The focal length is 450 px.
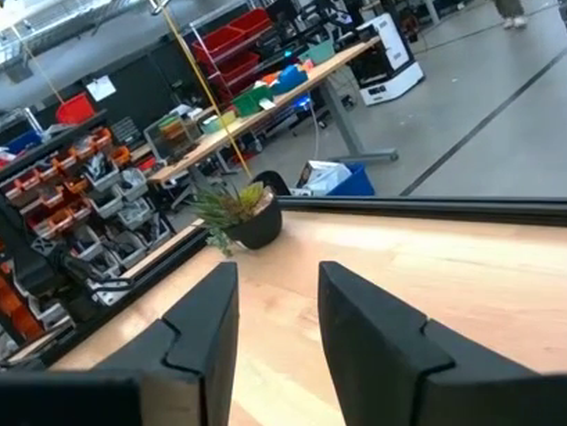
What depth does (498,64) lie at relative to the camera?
3.753 m

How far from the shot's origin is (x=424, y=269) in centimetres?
46.5

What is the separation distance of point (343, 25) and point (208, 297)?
446.2 centimetres

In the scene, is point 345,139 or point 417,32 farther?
point 417,32

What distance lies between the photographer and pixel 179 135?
110.72 inches

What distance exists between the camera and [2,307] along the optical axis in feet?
7.478

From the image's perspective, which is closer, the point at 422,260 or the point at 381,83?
the point at 422,260

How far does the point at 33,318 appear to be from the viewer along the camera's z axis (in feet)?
7.519

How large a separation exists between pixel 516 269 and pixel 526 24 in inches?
190.03

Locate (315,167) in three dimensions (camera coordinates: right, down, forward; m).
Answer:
(0.182, -0.277, 2.749)

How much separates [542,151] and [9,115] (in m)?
4.219

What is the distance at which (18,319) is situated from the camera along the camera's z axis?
231.4 cm

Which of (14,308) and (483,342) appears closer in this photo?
(483,342)

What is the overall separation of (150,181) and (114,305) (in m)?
1.741

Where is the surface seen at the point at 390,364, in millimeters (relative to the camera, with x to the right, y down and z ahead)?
(16, 22, 69)

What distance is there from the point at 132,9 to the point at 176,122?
102.72 inches

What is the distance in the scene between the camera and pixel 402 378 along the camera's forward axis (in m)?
0.066

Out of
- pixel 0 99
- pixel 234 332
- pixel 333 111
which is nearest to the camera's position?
pixel 234 332

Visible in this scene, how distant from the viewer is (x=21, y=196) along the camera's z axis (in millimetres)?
2039

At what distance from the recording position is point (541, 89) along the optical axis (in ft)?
9.646

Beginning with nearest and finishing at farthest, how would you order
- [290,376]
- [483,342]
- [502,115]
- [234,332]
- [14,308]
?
[234,332]
[483,342]
[290,376]
[14,308]
[502,115]

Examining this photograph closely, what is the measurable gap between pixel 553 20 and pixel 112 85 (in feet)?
13.541

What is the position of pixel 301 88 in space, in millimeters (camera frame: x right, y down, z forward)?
(101, -760, 2745)
